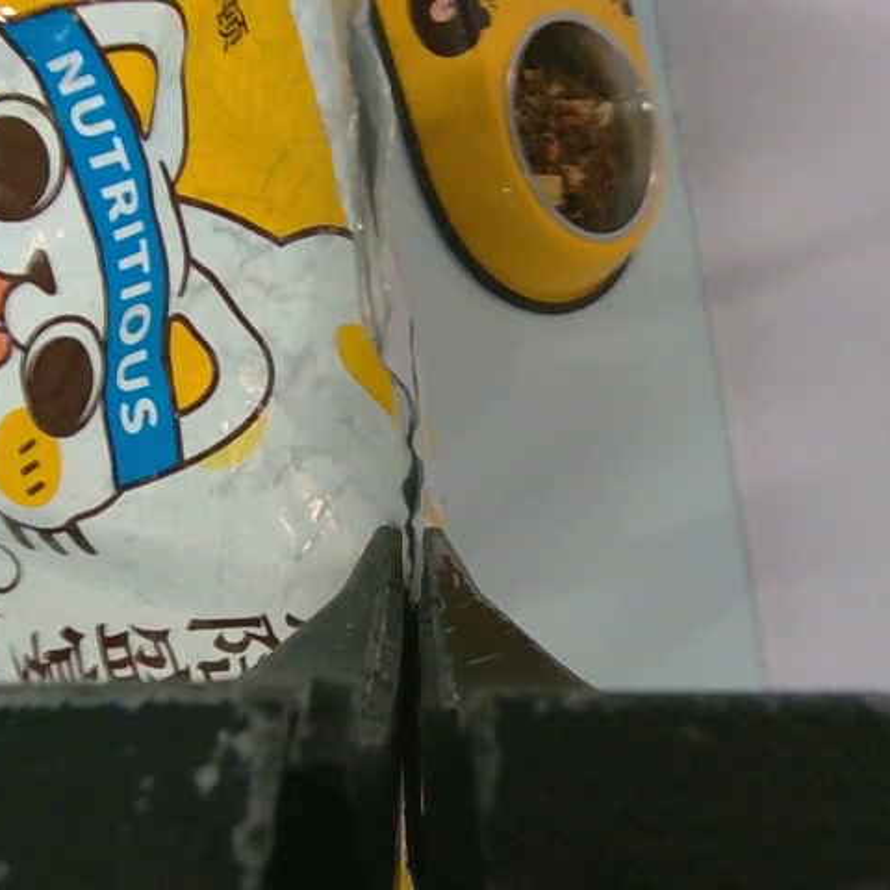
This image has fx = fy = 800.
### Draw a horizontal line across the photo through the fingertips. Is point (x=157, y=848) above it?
no

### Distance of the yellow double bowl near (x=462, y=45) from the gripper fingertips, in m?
0.377 meters

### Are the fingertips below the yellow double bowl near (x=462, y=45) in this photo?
yes

